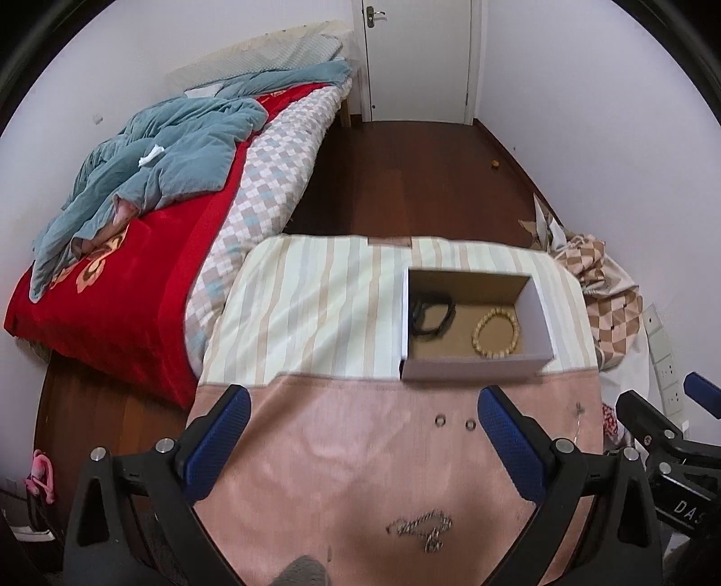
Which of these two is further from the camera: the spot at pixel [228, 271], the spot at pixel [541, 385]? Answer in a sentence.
That's the spot at pixel [228, 271].

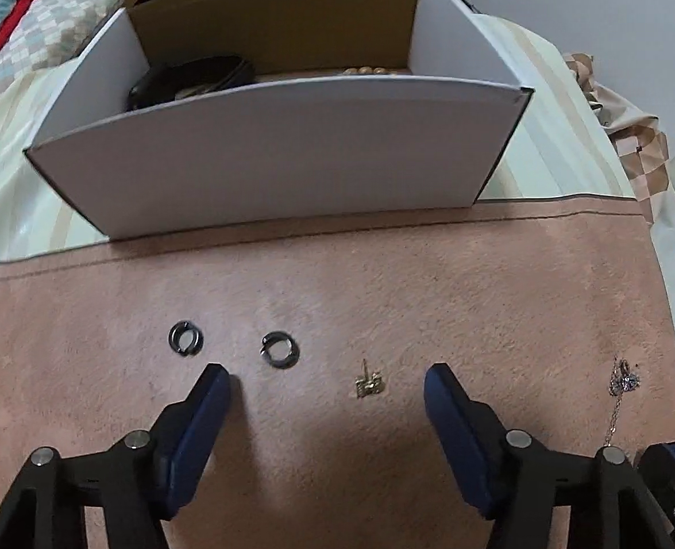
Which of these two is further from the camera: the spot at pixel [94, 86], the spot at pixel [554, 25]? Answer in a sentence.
That's the spot at pixel [554, 25].

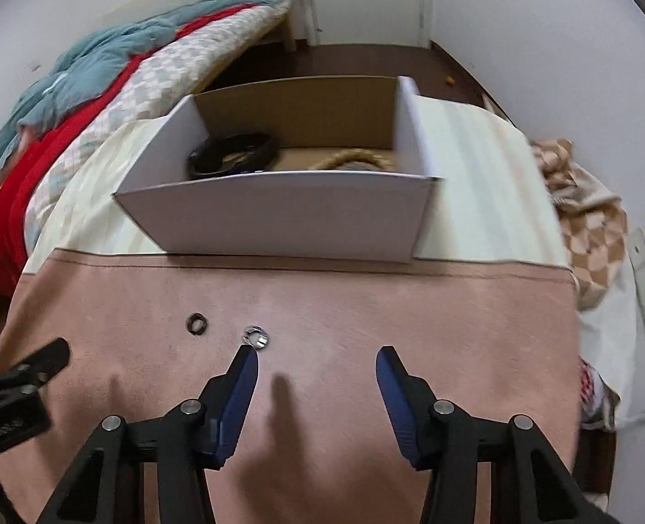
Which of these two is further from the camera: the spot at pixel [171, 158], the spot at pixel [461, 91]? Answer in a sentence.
That's the spot at pixel [461, 91].

